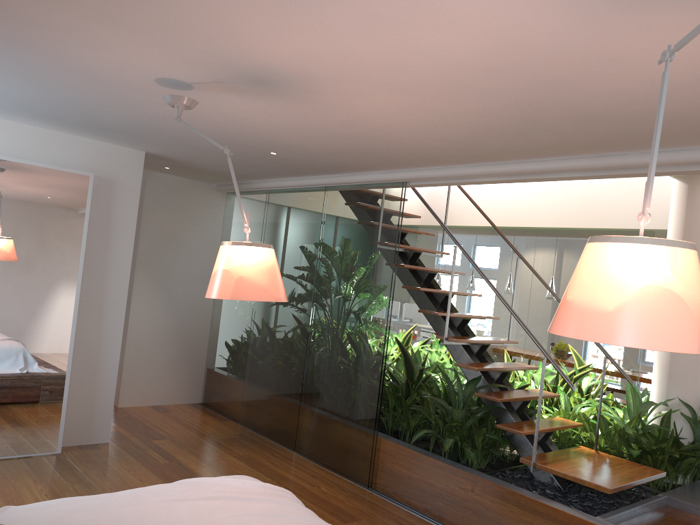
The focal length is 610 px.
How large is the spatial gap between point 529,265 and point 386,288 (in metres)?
1.19

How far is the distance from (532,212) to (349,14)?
4.84 m

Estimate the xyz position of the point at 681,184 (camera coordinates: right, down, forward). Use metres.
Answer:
(2.44, -0.58, 4.46)

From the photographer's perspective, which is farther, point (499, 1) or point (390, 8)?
point (390, 8)

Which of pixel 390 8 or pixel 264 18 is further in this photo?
pixel 264 18

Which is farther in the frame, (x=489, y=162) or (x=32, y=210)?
(x=32, y=210)

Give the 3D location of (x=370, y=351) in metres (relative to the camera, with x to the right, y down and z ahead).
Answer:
(0.15, 0.67, 4.58)

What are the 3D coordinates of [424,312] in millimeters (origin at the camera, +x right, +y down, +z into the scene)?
(556, 376, 4541)

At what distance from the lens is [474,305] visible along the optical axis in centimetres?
693

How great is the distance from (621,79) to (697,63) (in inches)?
10.2

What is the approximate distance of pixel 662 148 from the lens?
118 inches

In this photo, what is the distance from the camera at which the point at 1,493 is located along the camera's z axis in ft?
12.0

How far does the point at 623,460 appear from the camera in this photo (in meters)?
4.05

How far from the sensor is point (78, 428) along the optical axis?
468cm

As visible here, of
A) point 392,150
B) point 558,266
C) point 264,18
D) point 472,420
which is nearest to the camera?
point 264,18

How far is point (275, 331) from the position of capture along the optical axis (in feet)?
18.2

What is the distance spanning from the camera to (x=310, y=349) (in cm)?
513

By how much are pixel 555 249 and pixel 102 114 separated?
449 centimetres

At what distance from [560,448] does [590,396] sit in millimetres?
885

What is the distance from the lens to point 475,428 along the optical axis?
164 inches

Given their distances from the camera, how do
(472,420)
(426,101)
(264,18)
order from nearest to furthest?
(264,18) < (426,101) < (472,420)

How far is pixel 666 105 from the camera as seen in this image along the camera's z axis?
236 cm

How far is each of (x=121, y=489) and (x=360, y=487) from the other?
5.48ft
